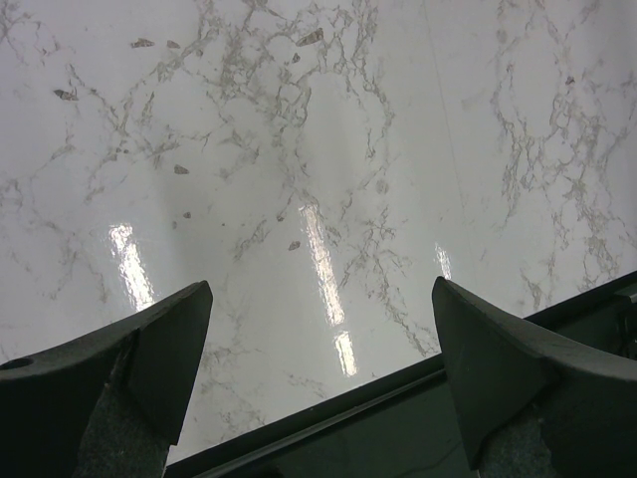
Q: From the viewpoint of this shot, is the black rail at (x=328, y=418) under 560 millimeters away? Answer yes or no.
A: Yes.
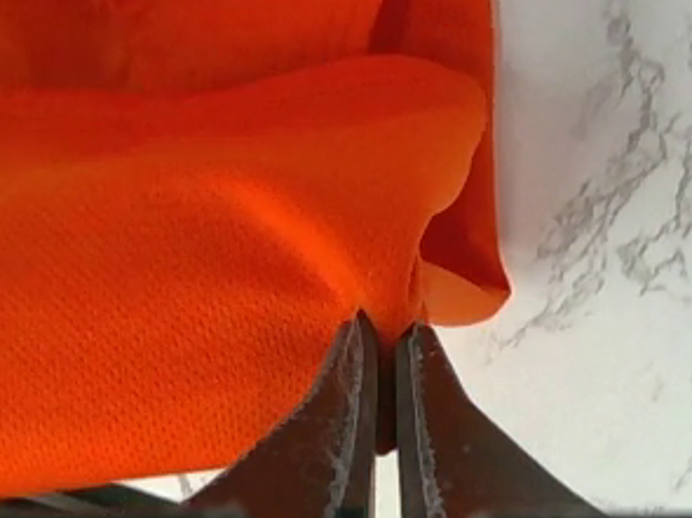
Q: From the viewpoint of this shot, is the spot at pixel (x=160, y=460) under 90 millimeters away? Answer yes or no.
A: No.
